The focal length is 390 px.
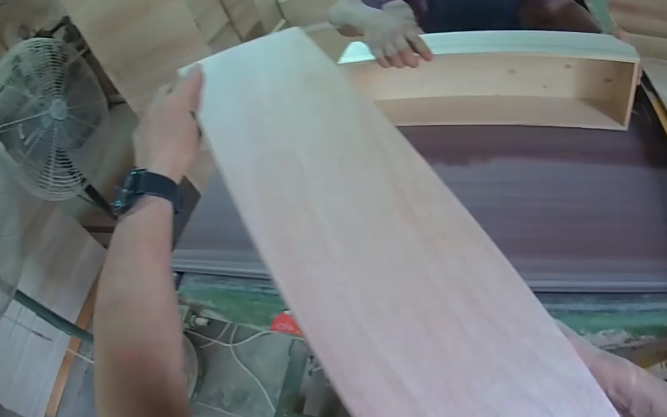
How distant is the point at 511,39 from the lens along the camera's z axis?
586mm

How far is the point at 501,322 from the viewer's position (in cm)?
25.9

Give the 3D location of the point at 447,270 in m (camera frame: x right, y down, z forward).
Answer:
(0.086, 0.047, 0.282)

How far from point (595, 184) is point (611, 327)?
0.250 metres

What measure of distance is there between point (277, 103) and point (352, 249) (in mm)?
179

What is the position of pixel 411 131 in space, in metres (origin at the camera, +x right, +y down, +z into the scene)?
(0.148, -0.150, 0.728)

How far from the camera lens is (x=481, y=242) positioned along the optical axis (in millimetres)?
294

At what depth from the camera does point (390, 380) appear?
9.41 inches

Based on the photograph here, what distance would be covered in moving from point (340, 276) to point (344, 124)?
15.2cm

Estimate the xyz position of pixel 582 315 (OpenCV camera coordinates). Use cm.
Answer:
(33.1, 14.1, 42.5)

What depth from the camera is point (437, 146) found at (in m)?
0.696

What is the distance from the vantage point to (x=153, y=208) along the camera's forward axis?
1.001ft

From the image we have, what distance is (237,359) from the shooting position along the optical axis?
137.7cm

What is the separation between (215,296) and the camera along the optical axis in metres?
0.682

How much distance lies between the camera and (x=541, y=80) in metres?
0.656
